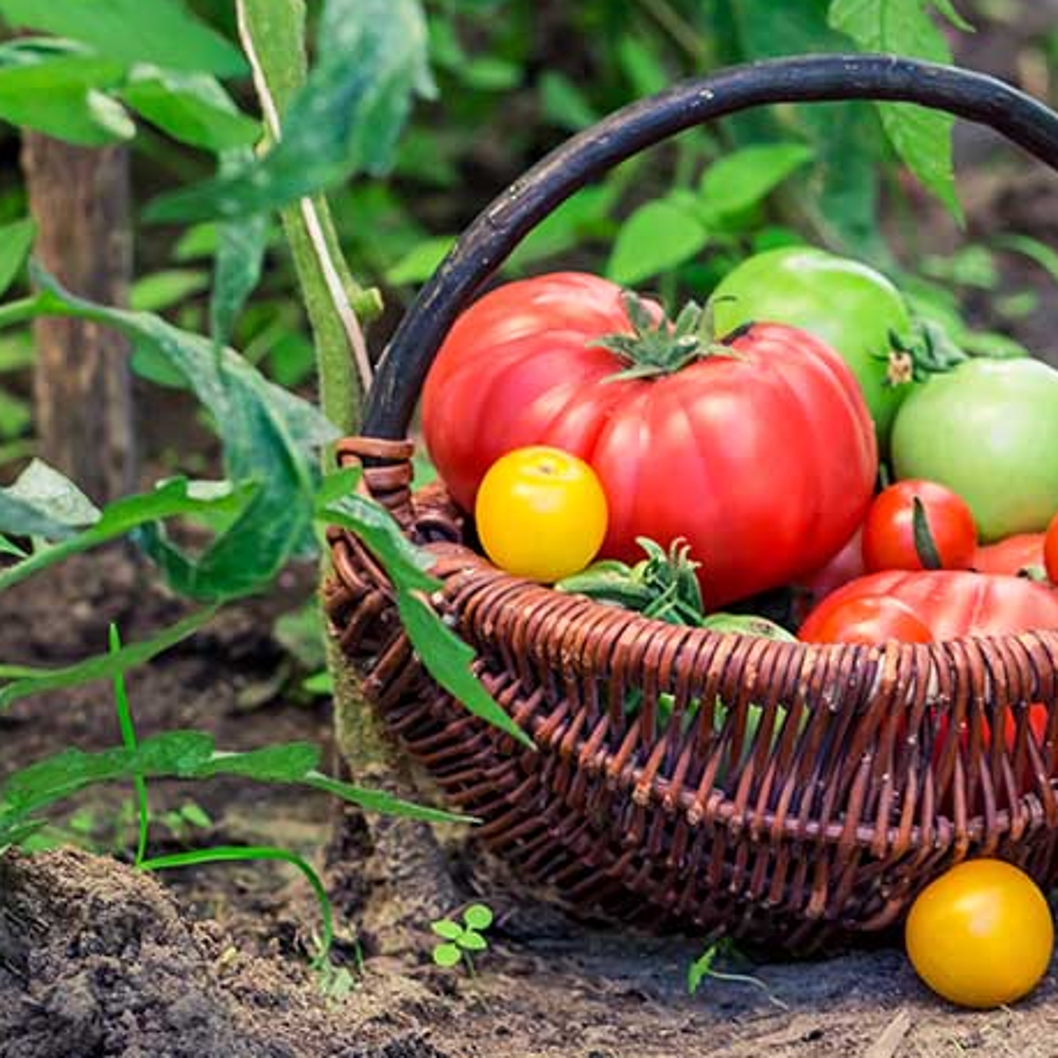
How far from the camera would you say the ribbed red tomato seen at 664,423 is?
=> It's about 93.1 centimeters away.
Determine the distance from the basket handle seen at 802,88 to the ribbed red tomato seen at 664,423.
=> Somewhere around 9.4 centimeters.
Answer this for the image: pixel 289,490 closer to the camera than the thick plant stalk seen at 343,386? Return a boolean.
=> True
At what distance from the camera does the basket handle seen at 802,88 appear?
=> It's about 91.0 centimeters away.
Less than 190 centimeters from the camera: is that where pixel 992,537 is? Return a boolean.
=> True
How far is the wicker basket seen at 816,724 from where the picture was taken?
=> It's 86.9 centimeters away.
